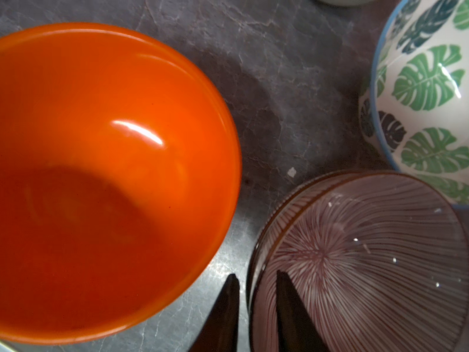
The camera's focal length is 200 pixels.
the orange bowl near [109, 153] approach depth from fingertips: 4.1 cm
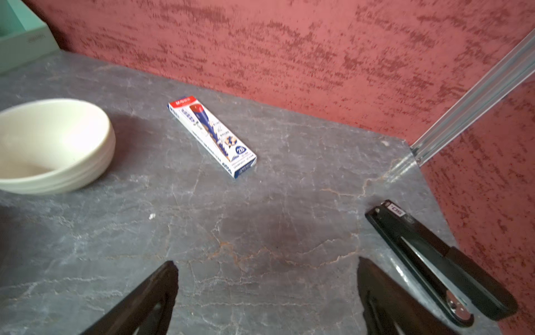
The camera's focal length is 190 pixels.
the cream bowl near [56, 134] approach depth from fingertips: 16.4 cm
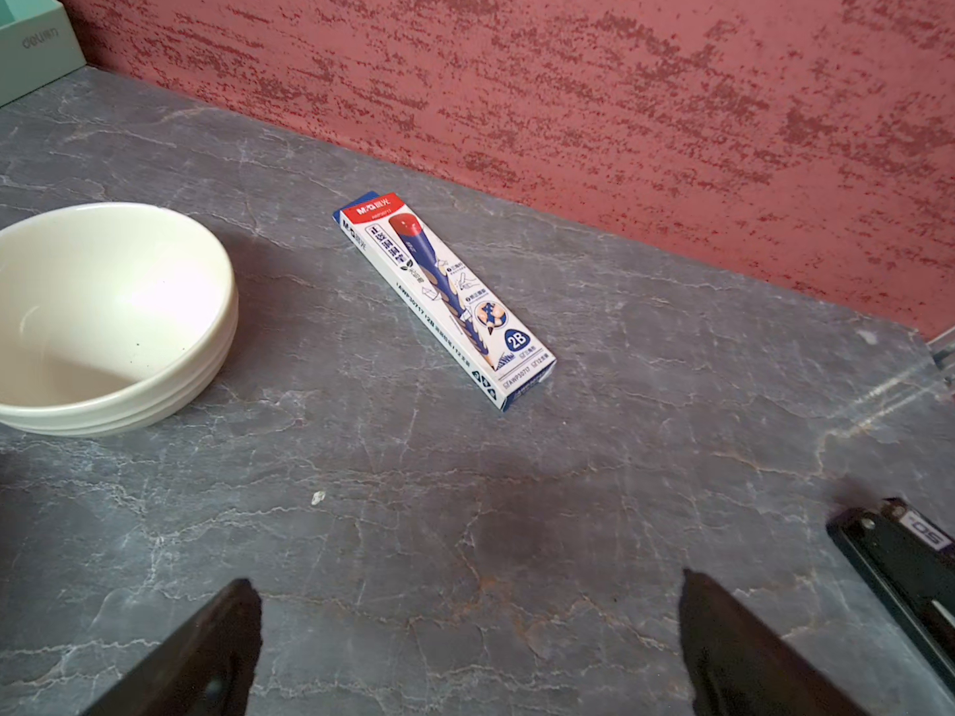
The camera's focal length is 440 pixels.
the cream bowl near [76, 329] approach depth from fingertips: 14.9 cm
